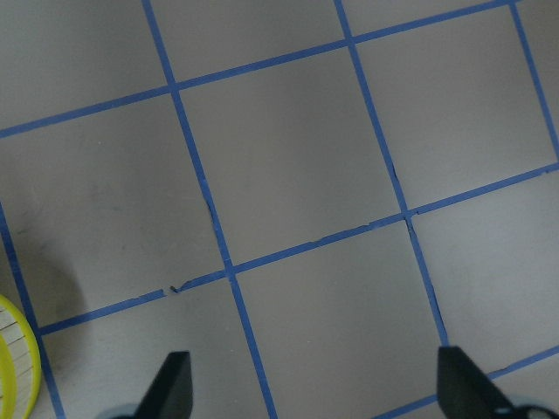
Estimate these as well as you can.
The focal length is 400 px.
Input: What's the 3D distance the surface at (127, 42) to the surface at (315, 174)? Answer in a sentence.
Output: I'd say 28.5cm.
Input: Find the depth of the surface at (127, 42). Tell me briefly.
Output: Estimated at 49.8cm.
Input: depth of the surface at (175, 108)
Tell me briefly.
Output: About 50.1cm from the camera.
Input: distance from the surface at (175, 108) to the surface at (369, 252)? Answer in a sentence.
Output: My estimate is 30.4cm.
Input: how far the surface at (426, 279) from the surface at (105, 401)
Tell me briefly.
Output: Straight line: 42.5cm.
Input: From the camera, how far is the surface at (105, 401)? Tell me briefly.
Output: Maybe 48.0cm.
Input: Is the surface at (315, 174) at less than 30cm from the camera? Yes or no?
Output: no
